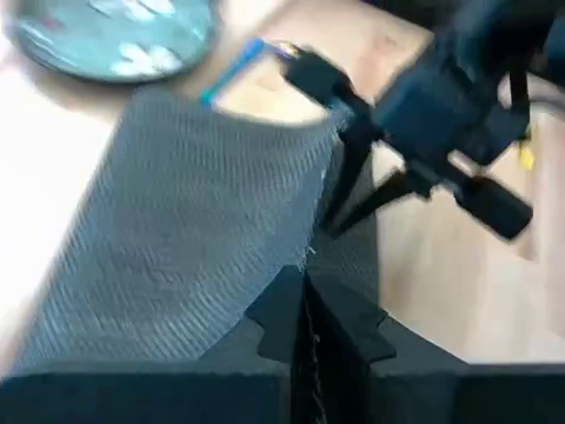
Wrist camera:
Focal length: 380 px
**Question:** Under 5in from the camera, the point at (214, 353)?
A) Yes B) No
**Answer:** A

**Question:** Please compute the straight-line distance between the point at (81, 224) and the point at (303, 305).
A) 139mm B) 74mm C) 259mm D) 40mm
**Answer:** C

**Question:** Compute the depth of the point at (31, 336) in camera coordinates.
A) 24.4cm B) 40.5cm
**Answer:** A

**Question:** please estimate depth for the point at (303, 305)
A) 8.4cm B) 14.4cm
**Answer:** A

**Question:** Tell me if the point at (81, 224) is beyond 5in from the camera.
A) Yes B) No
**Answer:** A

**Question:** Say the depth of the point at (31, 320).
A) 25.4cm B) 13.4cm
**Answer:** A

